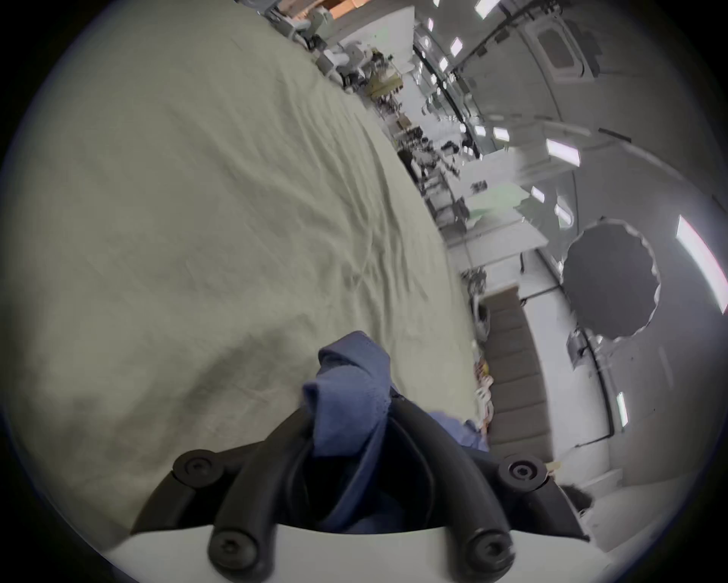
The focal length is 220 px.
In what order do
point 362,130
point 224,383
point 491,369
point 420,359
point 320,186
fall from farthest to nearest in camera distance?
point 491,369 → point 362,130 → point 420,359 → point 320,186 → point 224,383

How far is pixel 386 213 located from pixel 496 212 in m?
4.336

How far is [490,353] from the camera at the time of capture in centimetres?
109.1

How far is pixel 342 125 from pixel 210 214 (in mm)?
412

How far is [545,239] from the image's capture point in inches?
89.25

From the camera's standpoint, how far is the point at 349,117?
43.5 centimetres

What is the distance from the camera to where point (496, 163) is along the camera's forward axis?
454.1cm

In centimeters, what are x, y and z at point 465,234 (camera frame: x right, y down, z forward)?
(192.7, -109.0, 368.9)

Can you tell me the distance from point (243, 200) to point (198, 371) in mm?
104

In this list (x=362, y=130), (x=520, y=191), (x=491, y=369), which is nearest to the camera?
(x=362, y=130)

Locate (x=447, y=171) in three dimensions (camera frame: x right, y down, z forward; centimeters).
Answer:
(161.6, -233.6, 353.5)

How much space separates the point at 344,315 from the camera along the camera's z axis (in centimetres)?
17.2

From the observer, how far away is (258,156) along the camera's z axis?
139mm

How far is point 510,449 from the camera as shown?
0.682 meters

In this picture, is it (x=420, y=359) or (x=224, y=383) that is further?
(x=420, y=359)

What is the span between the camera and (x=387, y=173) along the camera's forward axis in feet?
1.716

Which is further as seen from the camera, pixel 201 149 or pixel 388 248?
pixel 388 248

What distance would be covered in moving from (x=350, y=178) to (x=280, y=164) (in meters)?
0.142

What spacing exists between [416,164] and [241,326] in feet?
14.626

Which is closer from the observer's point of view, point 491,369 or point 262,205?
point 262,205

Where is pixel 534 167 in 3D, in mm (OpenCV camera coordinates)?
(4918, -3600, 4206)

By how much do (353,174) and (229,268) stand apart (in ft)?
0.881

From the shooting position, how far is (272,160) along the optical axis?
0.151 metres
